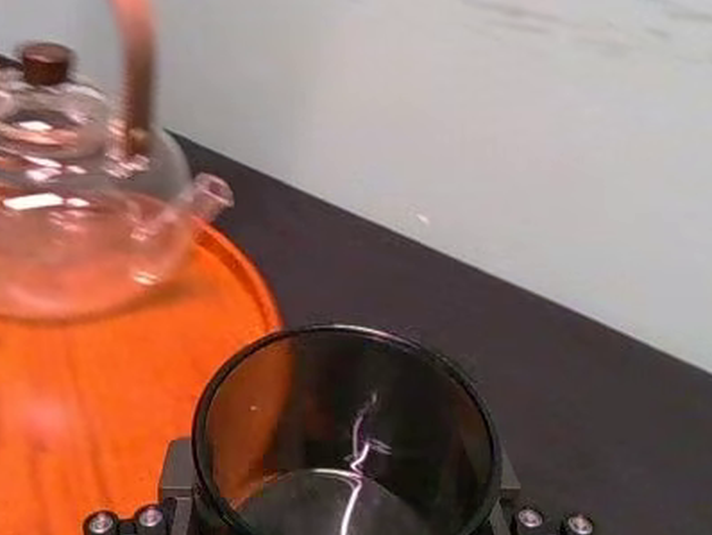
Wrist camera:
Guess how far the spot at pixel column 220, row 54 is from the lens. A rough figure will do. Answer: 54 cm
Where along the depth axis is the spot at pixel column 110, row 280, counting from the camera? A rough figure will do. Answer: 33 cm
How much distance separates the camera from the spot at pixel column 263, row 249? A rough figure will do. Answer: 45 cm
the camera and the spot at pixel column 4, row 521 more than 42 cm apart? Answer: No
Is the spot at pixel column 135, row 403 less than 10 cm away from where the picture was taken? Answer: No
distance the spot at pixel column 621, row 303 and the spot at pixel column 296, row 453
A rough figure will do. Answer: 29 cm
